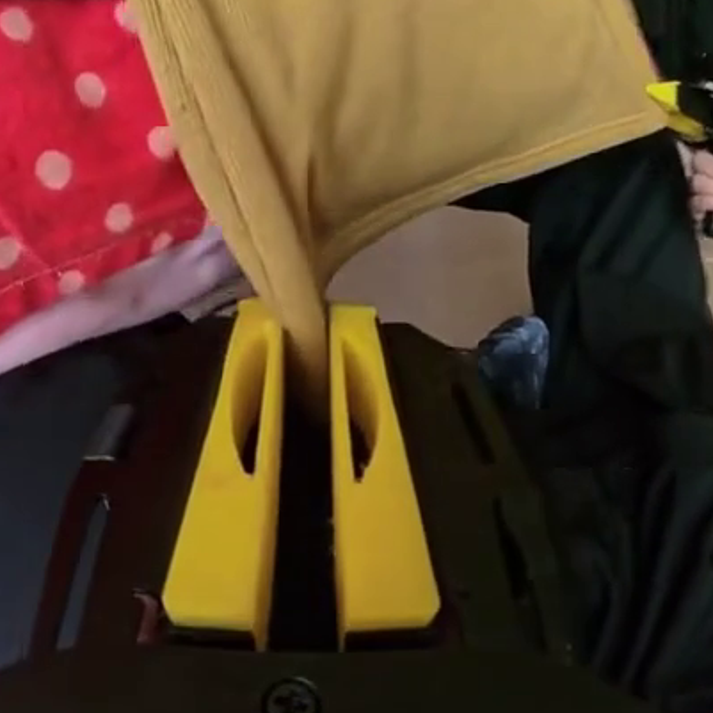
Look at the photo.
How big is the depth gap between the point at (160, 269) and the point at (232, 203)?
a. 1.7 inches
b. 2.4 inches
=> a.
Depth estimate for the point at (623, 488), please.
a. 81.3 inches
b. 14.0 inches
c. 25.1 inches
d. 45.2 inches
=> b.
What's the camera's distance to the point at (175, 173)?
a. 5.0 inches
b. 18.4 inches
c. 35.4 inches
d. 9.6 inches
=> a.
